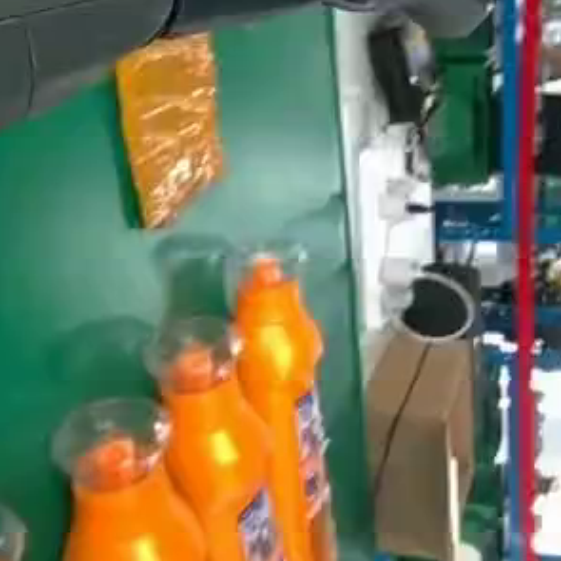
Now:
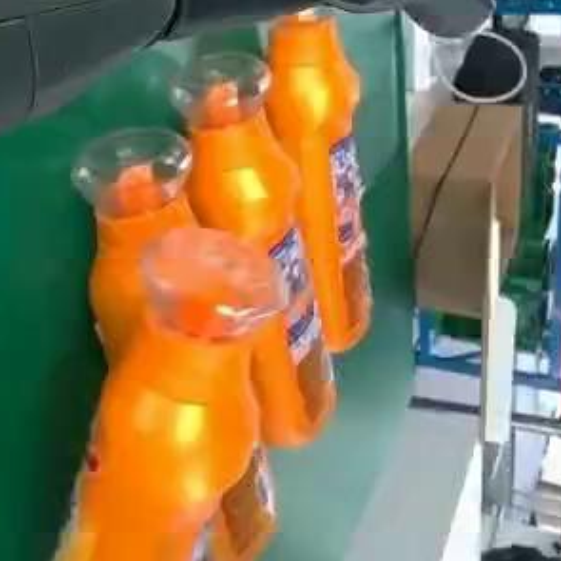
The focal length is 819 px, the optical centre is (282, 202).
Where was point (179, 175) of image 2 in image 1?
[157, 446]
